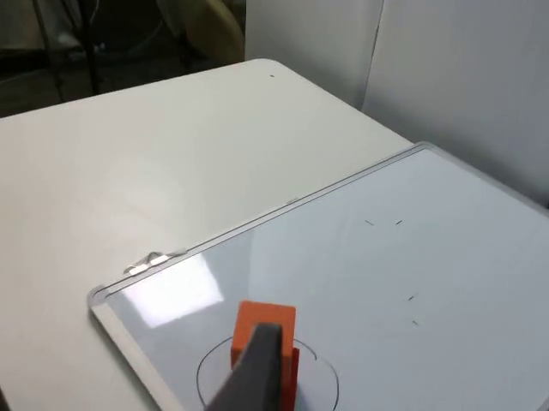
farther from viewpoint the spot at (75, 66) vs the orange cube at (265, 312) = spot at (75, 66)
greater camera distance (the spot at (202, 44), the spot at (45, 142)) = spot at (202, 44)
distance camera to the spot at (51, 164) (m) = 0.75
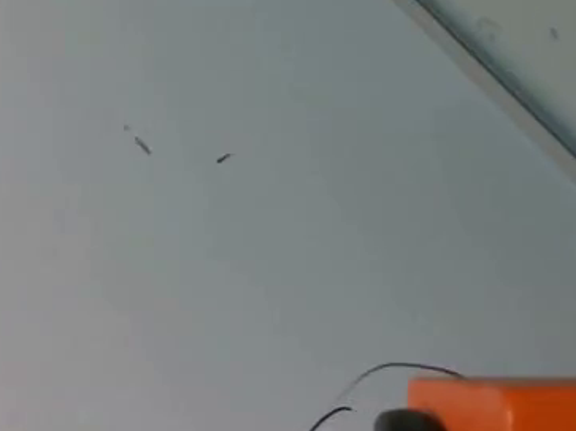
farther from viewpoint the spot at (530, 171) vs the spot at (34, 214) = spot at (530, 171)
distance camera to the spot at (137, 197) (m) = 0.42
